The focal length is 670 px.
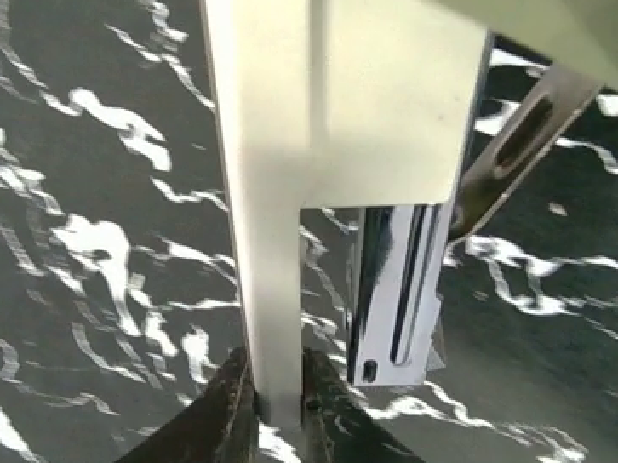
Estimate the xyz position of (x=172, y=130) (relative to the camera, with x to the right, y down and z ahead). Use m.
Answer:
(-0.052, -0.038, 0.255)

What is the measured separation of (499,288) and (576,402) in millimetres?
43

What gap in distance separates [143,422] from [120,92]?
0.463 ft

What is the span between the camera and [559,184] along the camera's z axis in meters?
0.199

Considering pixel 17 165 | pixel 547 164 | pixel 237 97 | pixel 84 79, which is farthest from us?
pixel 17 165

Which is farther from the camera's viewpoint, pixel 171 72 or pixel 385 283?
pixel 171 72

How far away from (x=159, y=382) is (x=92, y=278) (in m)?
0.054

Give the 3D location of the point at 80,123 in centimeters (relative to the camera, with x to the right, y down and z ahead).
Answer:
(-9.4, -4.4, 27.4)

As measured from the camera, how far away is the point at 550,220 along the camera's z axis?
202mm

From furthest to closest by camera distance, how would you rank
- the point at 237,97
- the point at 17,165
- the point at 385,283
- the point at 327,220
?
the point at 17,165 → the point at 327,220 → the point at 385,283 → the point at 237,97

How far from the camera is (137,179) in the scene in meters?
0.266

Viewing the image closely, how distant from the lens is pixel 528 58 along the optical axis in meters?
0.198

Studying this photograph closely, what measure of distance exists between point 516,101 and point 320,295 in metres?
0.092

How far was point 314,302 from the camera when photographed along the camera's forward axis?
0.784ft

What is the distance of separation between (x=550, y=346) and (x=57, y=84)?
0.708ft

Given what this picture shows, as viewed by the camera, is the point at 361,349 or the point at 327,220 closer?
the point at 361,349

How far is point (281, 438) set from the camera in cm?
25.6

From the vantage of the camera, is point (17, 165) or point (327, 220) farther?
point (17, 165)

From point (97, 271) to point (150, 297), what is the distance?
29mm

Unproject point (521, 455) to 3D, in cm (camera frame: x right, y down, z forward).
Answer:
(7.0, 7.4, 21.6)

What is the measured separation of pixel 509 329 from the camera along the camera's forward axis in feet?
0.694

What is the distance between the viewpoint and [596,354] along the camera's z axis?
202 mm

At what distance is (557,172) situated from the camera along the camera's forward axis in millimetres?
199
